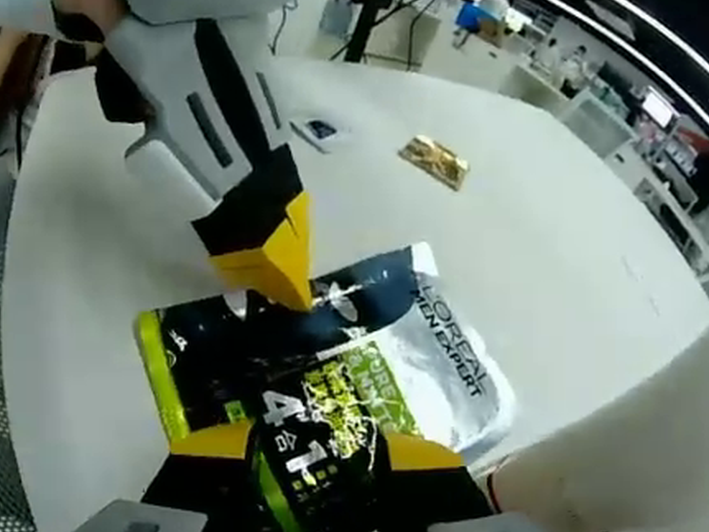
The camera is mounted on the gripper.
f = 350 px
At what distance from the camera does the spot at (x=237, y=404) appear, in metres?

Around 0.122 m.

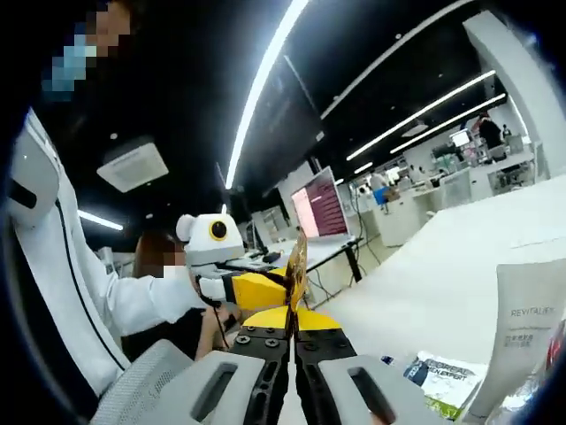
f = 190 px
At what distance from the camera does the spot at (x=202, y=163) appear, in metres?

Around 2.777 m.

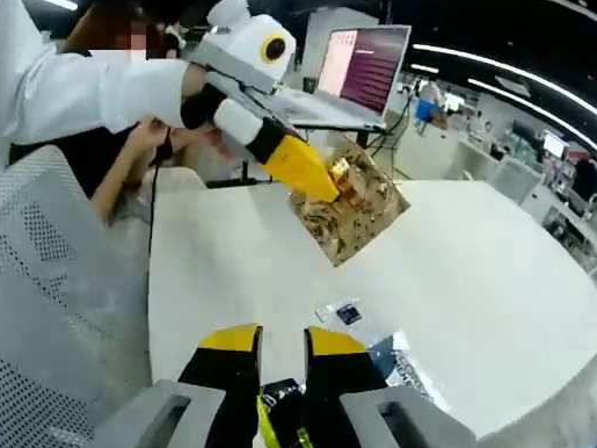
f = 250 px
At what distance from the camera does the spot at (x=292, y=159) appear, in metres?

Around 0.150 m.

